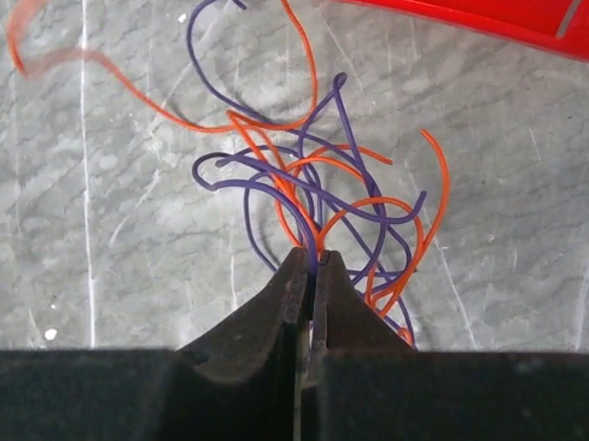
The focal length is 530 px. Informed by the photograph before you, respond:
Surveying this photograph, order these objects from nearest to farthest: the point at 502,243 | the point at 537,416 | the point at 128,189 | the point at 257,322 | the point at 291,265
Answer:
the point at 537,416 → the point at 257,322 → the point at 291,265 → the point at 502,243 → the point at 128,189

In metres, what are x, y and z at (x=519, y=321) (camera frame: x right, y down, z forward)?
(0.086, 0.039, 0.196)

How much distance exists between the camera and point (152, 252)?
0.246 m

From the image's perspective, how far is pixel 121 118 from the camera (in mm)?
237

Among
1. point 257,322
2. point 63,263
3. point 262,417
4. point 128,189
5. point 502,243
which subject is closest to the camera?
point 262,417

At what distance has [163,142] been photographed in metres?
0.232

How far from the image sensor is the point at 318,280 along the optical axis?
11.8 cm

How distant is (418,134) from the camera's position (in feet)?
0.636

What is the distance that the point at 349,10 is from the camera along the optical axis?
193mm

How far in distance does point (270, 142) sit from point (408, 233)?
66 mm

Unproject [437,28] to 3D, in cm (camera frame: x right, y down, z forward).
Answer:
(5.2, -7.0, 18.4)

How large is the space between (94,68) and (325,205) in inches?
4.76

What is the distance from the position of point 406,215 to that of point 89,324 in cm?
16.6

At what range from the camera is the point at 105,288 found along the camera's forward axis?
0.851 feet

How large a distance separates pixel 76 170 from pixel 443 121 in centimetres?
16.8

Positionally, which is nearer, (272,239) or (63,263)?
(272,239)

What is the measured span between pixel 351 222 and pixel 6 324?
196mm

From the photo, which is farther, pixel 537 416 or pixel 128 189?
pixel 128 189

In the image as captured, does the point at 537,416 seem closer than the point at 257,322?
Yes

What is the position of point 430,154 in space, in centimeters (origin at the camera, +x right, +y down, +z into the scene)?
(5.2, -2.5, 19.4)

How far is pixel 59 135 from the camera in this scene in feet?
0.819

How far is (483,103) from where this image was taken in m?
0.184

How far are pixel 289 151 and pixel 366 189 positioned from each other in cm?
3.5
